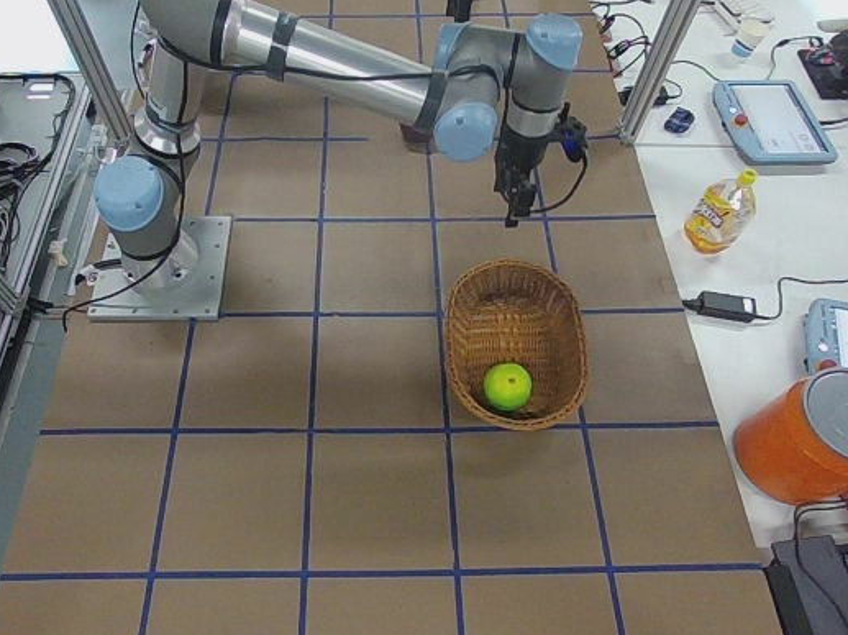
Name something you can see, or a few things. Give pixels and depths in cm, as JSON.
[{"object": "orange bucket with lid", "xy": [829, 433], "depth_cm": 91.5}, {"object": "black laptop stack", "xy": [835, 604], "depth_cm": 90.4}, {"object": "dark blue checkered pouch", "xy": [679, 120], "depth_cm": 152.8}, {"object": "orange juice bottle", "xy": [720, 212], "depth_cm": 126.1}, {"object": "paper cup", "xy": [752, 30], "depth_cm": 162.6}, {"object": "black power adapter", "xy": [707, 302], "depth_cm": 126.1}]
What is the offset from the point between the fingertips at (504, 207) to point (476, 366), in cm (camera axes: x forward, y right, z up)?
3.2, -4.4, -28.3
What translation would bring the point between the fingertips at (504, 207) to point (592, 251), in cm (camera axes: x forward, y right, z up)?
18.2, 22.3, -5.1
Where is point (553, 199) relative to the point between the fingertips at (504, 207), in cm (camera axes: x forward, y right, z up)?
24.7, 16.0, 7.3
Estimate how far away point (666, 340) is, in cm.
114.6
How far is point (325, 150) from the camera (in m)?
1.403
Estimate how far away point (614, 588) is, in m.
0.930
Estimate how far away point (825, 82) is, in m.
1.609
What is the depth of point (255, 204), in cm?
131.7
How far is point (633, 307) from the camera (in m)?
1.181
